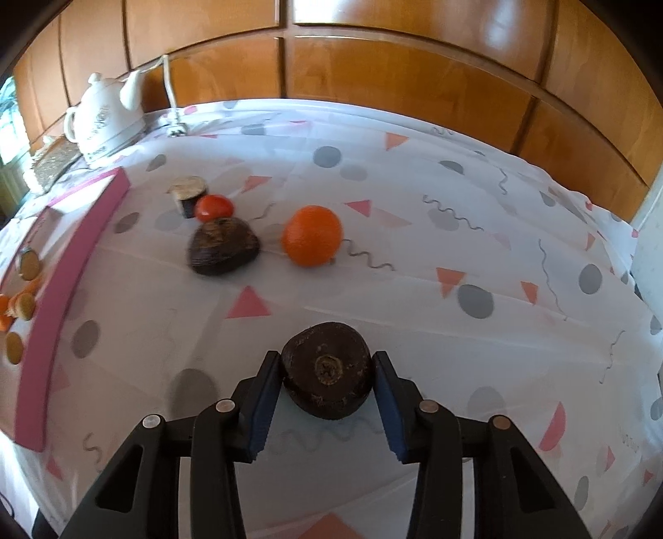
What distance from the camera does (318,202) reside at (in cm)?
20.7

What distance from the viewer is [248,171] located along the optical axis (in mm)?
231

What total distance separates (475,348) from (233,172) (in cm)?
26.2

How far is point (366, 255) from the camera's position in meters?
0.175

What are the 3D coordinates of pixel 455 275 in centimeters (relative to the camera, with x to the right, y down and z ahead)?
(9.5, -1.0, 16.8)

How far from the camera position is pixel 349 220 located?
196mm

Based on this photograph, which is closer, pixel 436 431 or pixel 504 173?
pixel 436 431

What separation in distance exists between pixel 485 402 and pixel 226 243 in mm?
182

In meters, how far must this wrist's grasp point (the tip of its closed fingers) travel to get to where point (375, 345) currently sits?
0.028

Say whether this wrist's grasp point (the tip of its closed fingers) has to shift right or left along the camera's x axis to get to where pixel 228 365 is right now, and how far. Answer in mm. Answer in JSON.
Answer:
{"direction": "left", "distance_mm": 52}

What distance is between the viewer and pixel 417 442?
0.063 meters

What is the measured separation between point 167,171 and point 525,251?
39.4 centimetres

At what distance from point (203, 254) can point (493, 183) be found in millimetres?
289

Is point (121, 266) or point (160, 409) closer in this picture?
point (160, 409)

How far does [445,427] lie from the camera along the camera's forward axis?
6.3cm

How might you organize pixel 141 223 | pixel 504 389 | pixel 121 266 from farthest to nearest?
pixel 141 223
pixel 121 266
pixel 504 389

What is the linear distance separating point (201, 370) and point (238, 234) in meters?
0.085

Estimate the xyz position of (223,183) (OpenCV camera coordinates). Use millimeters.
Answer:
(-99, -103, 218)

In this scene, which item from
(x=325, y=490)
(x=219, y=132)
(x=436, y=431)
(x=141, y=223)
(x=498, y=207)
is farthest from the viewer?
(x=219, y=132)

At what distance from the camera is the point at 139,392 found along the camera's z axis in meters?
0.107

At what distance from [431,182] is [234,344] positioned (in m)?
0.235

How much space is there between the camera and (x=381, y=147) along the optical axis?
236 millimetres

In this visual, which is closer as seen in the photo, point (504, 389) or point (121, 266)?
point (504, 389)

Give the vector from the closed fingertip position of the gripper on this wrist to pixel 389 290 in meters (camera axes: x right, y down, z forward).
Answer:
(0.040, -0.036, 0.029)

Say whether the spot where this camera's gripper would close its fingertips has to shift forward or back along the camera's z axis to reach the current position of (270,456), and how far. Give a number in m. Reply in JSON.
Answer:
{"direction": "back", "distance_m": 0.030}

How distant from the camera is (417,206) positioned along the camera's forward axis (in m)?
0.213

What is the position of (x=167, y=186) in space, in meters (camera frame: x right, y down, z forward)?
(-0.167, -0.109, 0.216)
